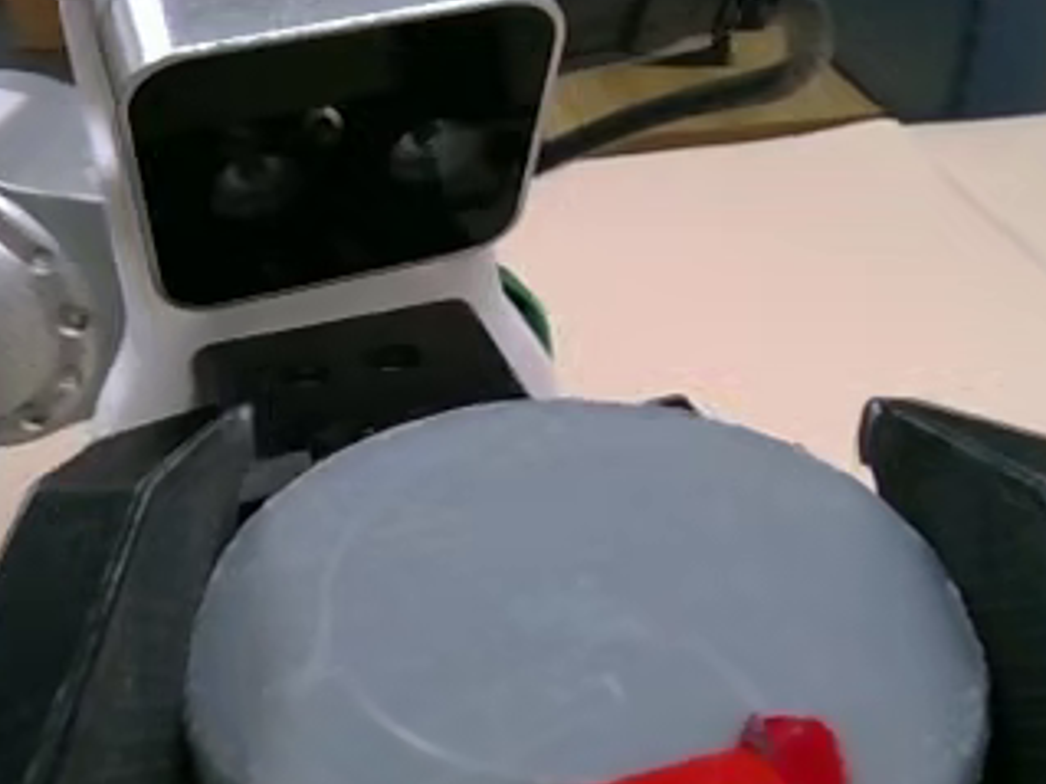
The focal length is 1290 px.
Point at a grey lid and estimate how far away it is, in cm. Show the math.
Pixel: (588, 752)
Edges: (191, 726), (982, 726)
Size in the image = 982 - 191 = 791 px
Real size ≈ 4.4 cm
Depth = focal length · real size / size in the image = 1290 · 4.4 / 791 = 7.2 cm
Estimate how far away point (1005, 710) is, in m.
0.073
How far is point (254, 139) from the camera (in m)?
0.120
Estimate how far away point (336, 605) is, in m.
0.080
